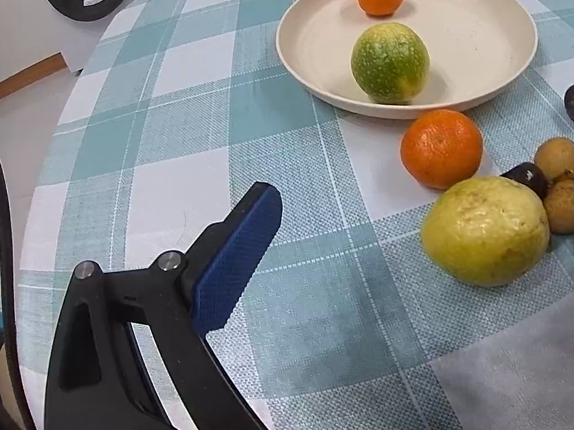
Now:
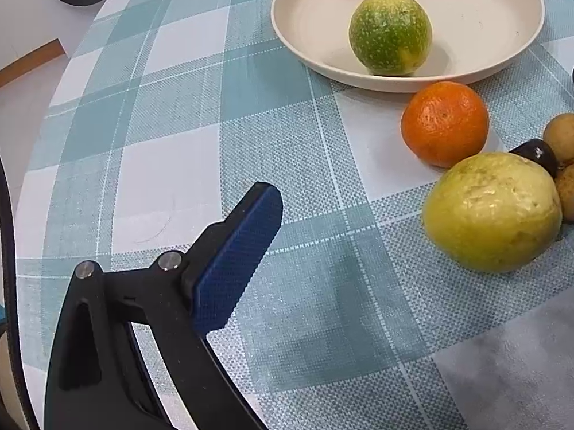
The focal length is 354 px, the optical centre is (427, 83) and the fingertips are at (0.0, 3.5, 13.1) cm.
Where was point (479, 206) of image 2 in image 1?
[471, 225]
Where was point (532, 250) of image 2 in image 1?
[522, 265]
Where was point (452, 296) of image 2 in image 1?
[448, 308]
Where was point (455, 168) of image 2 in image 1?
[451, 190]
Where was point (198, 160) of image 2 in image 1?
[209, 180]
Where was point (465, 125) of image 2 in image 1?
[460, 151]
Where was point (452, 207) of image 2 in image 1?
[447, 226]
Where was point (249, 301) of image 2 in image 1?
[259, 312]
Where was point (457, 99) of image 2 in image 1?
[452, 126]
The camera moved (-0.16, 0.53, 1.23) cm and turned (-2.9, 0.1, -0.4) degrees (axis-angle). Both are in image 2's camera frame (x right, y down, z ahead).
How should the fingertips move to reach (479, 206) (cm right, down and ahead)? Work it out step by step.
In image 1: (471, 225)
Lens distortion: small
With the camera's turn undone = (471, 225) rotated by (2.9, -0.1, 0.4) degrees = (469, 205)
Parallax in x = 469 - 479 = -10 px
Pixels from centre = 469 - 427 = 42 px
Depth = (focal length * move right - pixels from centre * move ahead) / parallax = (354 * (-0.16) - 42 * 1.23) / (-10) = (-56.64 - 51.66) / (-10) = -108.3 / (-10) = 10.8 cm
Right of the camera ≈ 1.7 cm
Down from the camera ≈ 4.0 cm
From the fingertips = (right, down, depth) - fingertips = (1.7, 4.0, 10.8) - (0.0, 3.5, 13.1) = (1.7, 0.5, -2.3) cm
Would the fingertips close on that exact spot? yes
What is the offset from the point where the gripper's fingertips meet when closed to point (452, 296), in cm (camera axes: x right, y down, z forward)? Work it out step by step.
In image 1: (448, 308)
Lens distortion: too large to triangulate
Depth by eye ≈ 12.6 cm
Right of the camera ≈ 1.0 cm
Down from the camera ≈ 8.8 cm
From the fingertips = (right, down, depth) - fingertips = (1.0, 8.8, 12.6) - (0.0, 3.5, 13.1) = (1.0, 5.3, -0.5) cm
Would the fingertips close on that exact spot? no
